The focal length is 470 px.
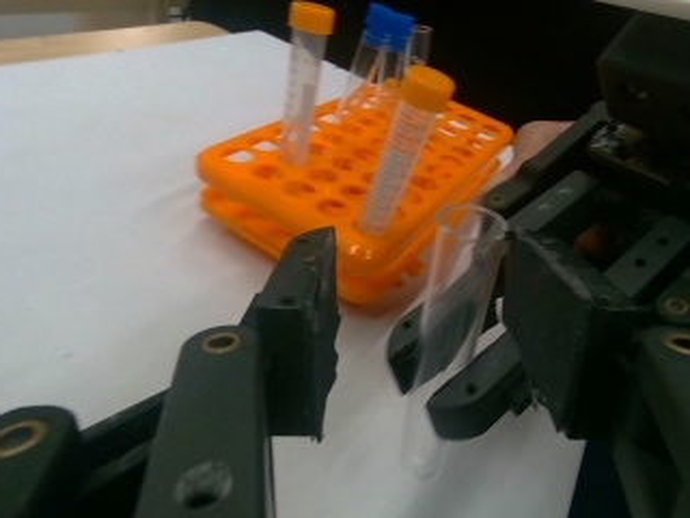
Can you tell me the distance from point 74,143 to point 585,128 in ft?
1.058

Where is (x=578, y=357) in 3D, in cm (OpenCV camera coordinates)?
(3.8, 1.6, 7.3)

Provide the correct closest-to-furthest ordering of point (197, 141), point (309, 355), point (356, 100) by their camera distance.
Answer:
point (309, 355) → point (356, 100) → point (197, 141)

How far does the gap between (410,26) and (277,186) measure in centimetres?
12.4

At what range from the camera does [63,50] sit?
48.7 cm

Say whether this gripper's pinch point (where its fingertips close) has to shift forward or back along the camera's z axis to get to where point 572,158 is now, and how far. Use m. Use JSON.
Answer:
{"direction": "forward", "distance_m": 0.051}

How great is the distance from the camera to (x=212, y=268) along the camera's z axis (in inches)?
10.49

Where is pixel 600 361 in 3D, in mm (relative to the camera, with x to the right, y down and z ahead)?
(41, 17, 73)

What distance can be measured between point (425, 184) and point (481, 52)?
82.7cm

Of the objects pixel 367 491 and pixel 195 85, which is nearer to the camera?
pixel 367 491

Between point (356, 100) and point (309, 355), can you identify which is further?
point (356, 100)

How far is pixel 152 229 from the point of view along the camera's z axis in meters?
0.281

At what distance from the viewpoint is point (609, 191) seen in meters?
0.151

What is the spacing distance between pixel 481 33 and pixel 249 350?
1.064 metres

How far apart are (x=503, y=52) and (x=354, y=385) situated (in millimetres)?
932

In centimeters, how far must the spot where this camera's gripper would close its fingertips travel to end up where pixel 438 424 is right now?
4.4

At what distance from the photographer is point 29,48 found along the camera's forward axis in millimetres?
475

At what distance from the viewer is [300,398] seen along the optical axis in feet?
0.261

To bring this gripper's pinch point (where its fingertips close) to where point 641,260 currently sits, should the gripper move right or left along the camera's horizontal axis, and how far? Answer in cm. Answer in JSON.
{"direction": "right", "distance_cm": 6.8}

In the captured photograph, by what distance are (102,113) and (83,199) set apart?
114 mm

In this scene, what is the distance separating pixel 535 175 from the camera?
15.9 cm

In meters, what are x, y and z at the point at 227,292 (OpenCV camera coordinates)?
(-0.062, 0.018, 0.255)

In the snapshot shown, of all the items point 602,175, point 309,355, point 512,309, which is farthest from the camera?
point 602,175

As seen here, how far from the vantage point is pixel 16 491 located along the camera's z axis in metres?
0.051

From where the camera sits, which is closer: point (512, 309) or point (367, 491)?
point (512, 309)

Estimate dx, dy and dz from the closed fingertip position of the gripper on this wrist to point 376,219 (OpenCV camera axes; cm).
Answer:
(-0.2, -2.1, 11.7)

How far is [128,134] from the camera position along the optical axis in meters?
0.354
